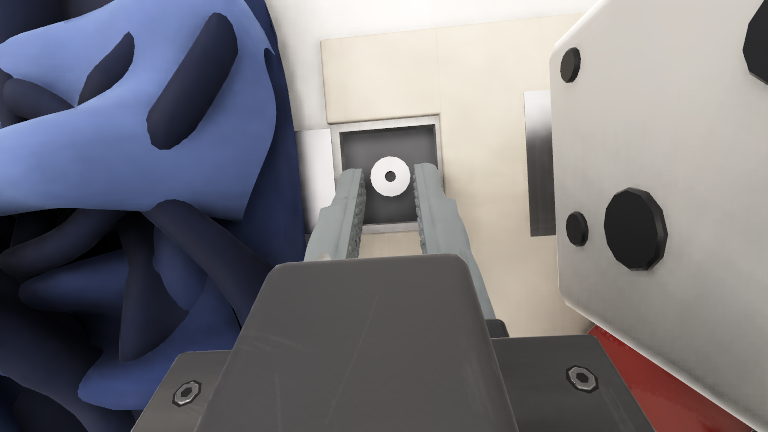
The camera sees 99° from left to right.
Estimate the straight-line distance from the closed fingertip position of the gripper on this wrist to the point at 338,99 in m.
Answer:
0.049

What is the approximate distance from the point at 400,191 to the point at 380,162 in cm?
1.9

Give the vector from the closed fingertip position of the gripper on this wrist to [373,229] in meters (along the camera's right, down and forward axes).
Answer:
(-0.008, 0.025, 0.007)

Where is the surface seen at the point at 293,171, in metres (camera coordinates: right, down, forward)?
(-0.044, -0.022, 0.162)

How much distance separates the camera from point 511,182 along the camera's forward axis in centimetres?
16.7

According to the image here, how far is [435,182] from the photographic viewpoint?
0.143 m

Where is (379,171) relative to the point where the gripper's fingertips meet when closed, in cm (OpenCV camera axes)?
(-0.5, -0.6, 0.6)

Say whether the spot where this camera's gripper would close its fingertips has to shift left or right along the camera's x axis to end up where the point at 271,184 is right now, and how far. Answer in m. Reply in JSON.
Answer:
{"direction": "left", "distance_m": 0.058}

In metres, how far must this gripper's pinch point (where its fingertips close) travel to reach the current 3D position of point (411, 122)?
0.033

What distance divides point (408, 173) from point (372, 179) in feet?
0.063

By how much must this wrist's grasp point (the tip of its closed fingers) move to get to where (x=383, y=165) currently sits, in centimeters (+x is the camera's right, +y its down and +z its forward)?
(-0.3, -0.9, 0.6)

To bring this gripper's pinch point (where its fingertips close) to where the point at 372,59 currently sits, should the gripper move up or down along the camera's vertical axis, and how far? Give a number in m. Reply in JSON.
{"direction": "up", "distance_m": 0.061}

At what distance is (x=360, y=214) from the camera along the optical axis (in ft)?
0.477

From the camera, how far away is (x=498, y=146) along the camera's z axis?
0.166 metres

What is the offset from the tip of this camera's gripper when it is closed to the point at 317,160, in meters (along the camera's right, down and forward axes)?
(-0.037, -0.011, 0.004)

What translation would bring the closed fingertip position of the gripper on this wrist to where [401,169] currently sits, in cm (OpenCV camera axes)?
(0.7, -0.7, 0.6)

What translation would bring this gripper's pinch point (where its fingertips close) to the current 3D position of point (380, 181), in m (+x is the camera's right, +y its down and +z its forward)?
(-0.005, -0.001, 0.007)

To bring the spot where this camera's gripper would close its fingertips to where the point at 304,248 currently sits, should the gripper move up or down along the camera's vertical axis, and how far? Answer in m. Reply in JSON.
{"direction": "down", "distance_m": 0.034}

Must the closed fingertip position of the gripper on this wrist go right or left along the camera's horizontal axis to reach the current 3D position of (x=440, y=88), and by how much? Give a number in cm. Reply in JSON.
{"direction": "right", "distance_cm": 2.6}

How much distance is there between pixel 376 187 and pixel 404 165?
0.019m
